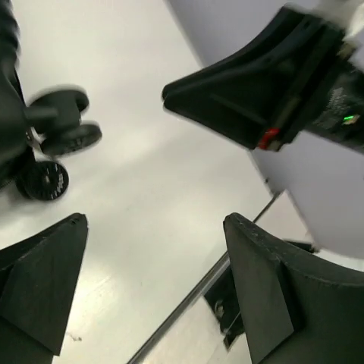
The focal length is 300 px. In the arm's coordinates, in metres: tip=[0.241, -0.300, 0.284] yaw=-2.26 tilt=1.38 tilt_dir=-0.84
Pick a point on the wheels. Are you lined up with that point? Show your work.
Wheels: pixel (63, 136)
Where the gripper would land if lowered straight down: (28, 278)
Gap right in the image ≈ -0.030 m, ignoring height (the point only appears right of the landing spot because of the viewpoint)
Gap up in the image ≈ 0.091 m
Image right, in the arm's axes = (cos(yaw), sin(yaw)) = (cos(-2.26), sin(-2.26)) = (-0.636, -0.772)
Image up, in the arm's axes = (-sin(yaw), cos(yaw)) = (0.772, -0.636)
Move = gap right × image right + gap up × image up = -0.030 × (-0.636, -0.772) + 0.091 × (0.772, -0.636) = (0.089, -0.035) m
New position = tip + move = (0.241, -0.300) + (0.089, -0.035) = (0.330, -0.335) m
Length of the move = √(0.089² + (-0.035)²) = 0.096 m
Lined up (within 0.02 m)? 0.096 ≥ 0.02, so no
